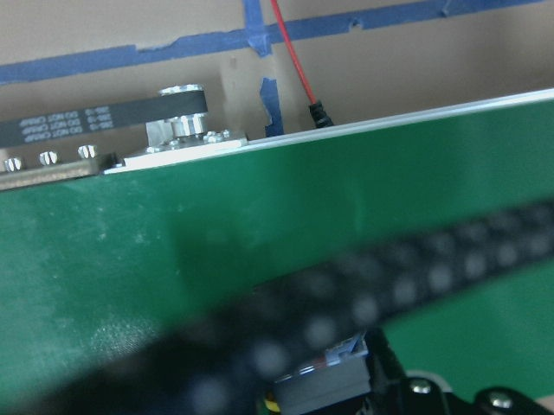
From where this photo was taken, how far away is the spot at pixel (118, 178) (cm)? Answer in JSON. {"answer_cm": 15.3}
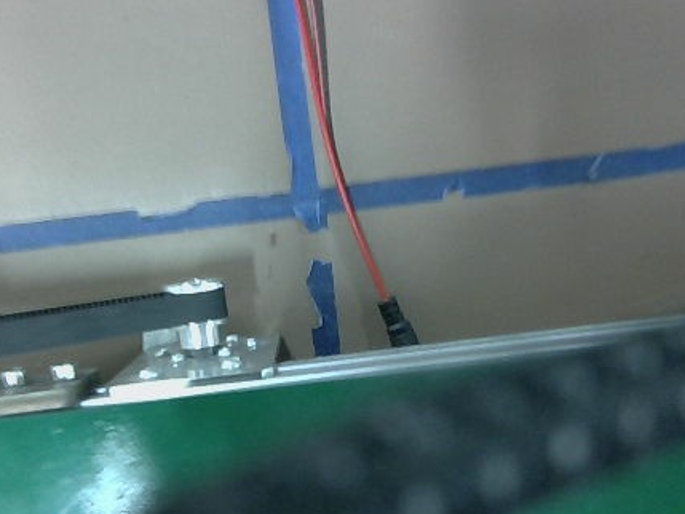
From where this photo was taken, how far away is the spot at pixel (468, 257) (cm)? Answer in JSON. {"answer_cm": 27.8}
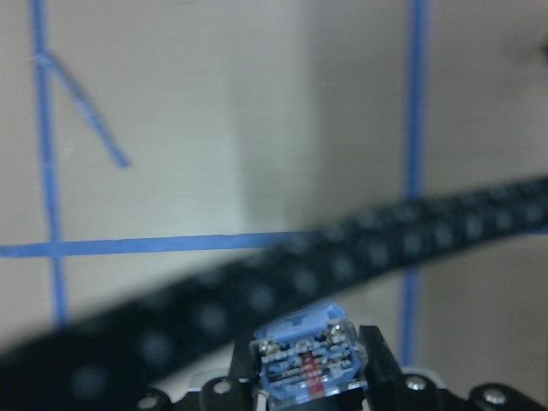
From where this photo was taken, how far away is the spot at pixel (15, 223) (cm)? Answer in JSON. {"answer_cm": 28.2}
